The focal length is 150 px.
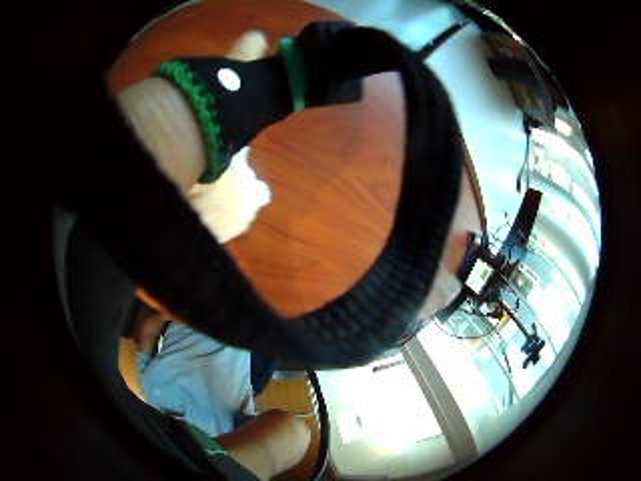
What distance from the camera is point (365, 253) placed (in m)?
0.226

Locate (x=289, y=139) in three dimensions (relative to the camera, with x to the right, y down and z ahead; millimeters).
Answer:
(-35, -91, 133)

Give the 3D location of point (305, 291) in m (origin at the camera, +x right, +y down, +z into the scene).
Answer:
(-0.033, 0.099, 0.238)

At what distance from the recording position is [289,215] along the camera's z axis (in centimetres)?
17.1

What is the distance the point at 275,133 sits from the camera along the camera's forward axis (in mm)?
127

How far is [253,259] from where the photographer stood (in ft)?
0.616

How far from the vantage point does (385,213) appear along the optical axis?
0.199 m

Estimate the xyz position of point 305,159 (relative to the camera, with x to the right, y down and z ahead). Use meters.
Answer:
(-0.020, -0.074, 0.146)

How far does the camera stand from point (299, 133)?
0.132 metres

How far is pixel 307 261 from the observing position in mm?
209

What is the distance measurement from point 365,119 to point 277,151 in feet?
0.327

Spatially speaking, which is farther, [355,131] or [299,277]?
[299,277]

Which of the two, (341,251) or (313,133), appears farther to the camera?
(341,251)

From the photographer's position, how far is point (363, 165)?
0.161 m

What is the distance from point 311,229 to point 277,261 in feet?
0.215

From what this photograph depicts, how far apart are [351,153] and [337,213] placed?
0.236 ft

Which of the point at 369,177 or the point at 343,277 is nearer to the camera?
the point at 369,177

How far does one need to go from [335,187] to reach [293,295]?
18.4 cm

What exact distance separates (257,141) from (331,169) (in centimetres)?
8.2

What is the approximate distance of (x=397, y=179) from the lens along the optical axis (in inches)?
6.98

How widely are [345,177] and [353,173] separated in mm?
10
